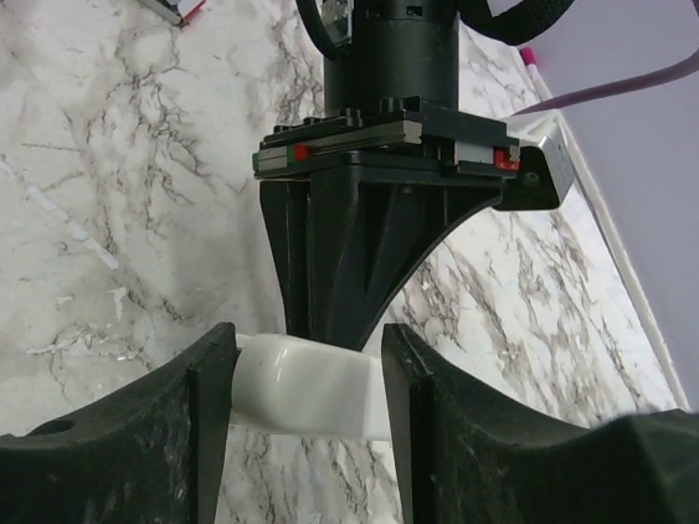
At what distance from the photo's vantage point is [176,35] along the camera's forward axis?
371 mm

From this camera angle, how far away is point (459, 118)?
0.602 feet

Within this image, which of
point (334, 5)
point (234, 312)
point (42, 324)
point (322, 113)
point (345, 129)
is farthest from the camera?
point (322, 113)

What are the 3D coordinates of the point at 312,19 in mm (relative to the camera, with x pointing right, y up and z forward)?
(-14, 89, 181)

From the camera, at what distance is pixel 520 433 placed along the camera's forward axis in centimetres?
6.6

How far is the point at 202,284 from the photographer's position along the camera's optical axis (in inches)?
11.22

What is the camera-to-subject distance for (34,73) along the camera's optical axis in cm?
29.1

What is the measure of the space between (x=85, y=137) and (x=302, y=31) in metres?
0.248

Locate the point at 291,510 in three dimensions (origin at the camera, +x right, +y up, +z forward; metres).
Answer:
(-0.031, -0.130, 0.251)

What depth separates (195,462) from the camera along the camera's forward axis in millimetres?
94

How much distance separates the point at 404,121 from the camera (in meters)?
0.153

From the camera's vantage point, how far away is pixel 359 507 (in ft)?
0.892

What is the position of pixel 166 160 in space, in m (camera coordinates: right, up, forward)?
(-0.118, 0.065, 0.312)

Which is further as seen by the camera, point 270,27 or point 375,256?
point 270,27

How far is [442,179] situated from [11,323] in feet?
0.682

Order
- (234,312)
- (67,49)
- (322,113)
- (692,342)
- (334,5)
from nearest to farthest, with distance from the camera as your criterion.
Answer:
(334,5), (234,312), (67,49), (322,113), (692,342)

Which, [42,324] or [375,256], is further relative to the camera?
[42,324]

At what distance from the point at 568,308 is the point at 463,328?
153mm

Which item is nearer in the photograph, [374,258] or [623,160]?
[374,258]

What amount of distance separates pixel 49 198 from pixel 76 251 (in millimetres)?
35

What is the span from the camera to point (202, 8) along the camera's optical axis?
0.401 m

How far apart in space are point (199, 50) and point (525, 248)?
34.4 cm

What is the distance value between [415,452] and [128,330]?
20.1 centimetres
